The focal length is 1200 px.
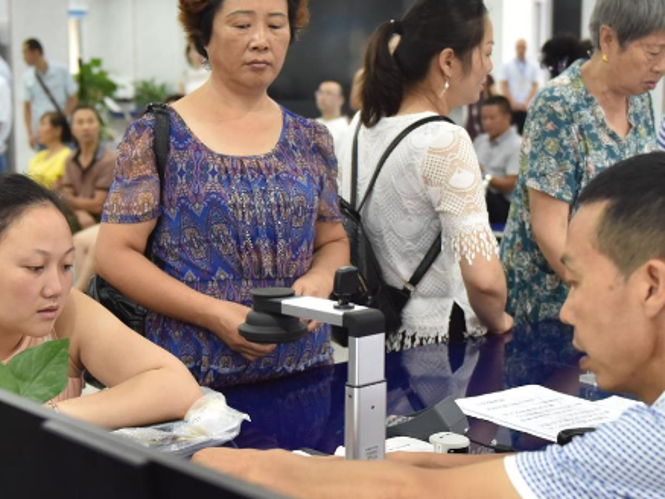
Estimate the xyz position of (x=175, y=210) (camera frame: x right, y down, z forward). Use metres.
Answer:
(-0.31, -0.08, 2.37)

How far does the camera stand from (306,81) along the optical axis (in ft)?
60.1

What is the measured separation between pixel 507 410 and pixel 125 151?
0.91 m

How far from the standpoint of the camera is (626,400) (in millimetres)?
2193

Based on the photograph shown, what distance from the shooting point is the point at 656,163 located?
1351 mm

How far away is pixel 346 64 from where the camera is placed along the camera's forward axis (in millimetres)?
18065

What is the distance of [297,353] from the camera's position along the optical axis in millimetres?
2449

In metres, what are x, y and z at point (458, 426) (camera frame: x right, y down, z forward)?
(0.21, 0.29, 1.97)

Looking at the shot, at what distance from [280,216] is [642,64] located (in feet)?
3.41

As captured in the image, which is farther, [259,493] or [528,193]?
[528,193]

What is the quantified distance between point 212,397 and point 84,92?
383 inches

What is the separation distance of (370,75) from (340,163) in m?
0.22

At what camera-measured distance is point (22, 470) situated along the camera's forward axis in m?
0.95

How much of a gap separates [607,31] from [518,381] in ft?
3.26

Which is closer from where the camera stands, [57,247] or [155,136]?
[57,247]

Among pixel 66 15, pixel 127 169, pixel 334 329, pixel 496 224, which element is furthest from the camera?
pixel 66 15

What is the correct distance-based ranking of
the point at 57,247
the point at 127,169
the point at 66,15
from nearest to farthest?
the point at 57,247
the point at 127,169
the point at 66,15

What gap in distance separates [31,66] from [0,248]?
915 cm

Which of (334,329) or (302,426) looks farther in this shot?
(302,426)

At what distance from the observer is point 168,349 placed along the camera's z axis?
239cm

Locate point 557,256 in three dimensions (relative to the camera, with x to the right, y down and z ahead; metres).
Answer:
(0.54, 0.02, 2.89)

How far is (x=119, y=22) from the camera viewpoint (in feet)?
73.4

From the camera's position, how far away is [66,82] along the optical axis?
10.7 m
